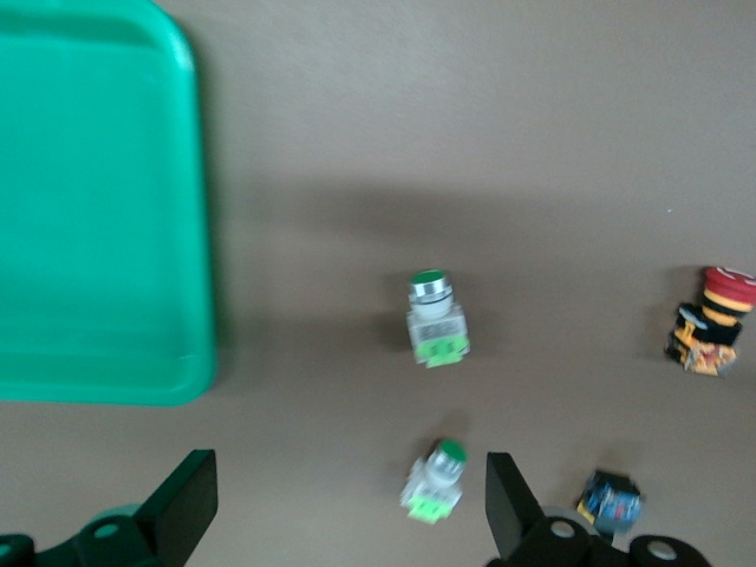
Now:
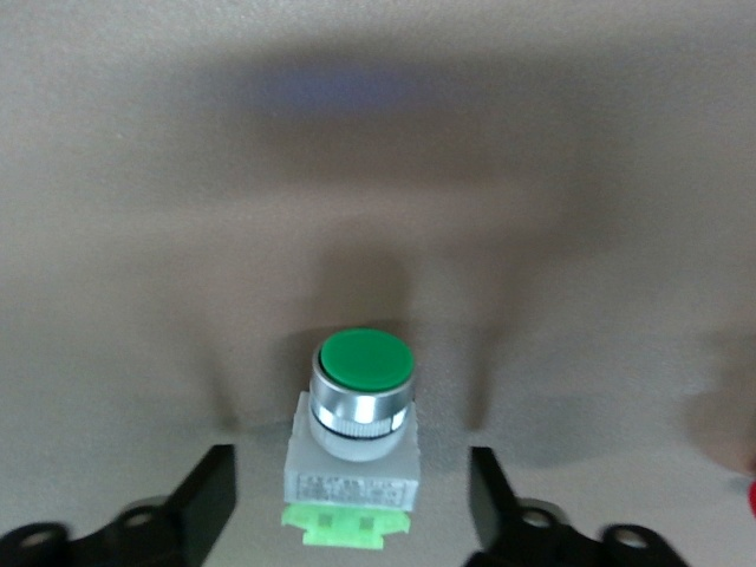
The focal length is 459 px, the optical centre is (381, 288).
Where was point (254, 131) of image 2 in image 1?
[442, 378]
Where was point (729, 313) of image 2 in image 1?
[566, 462]
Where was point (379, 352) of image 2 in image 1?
[455, 450]
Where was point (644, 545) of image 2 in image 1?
on the gripper
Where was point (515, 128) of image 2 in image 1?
[512, 394]
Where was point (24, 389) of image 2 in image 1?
[316, 433]
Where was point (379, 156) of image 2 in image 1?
[473, 392]
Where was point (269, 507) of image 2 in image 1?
[378, 504]
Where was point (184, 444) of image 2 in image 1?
[361, 468]
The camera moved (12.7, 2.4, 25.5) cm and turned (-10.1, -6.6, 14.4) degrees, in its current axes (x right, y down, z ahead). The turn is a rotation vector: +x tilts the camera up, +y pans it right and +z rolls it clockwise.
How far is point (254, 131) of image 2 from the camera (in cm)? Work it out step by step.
Match in image 1: (442, 378)
Lens distortion: small
Corrected for the turn = (442, 378) rotated by (10.1, 6.6, -14.4) degrees = (506, 273)
Parallax in x = 506 − 254 = 252 px
Pixels from centre = 506 − 381 = 125 px
Depth = (focal length × move right − pixels from centre × move ahead) ÷ parallax = (459 × 12.7 − 125 × 25.5) ÷ 252 = (5829.3 − 3187.5) ÷ 252 = 2641.8 ÷ 252 = 10.5 cm
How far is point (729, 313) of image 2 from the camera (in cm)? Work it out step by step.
Match in image 1: (566, 462)
Lens distortion: small
Corrected for the turn = (566, 462) rotated by (10.1, 6.6, -14.4) degrees = (650, 325)
Parallax in x = 650 − 729 = -79 px
Pixels from centre = 650 − 381 = 269 px
Depth = (focal length × move right − pixels from centre × move ahead) ÷ parallax = (459 × 12.7 − 269 × 25.5) ÷ (-79) = (5829.3 − 6859.5) ÷ (-79) = -1030.2 ÷ (-79) = 13.0 cm
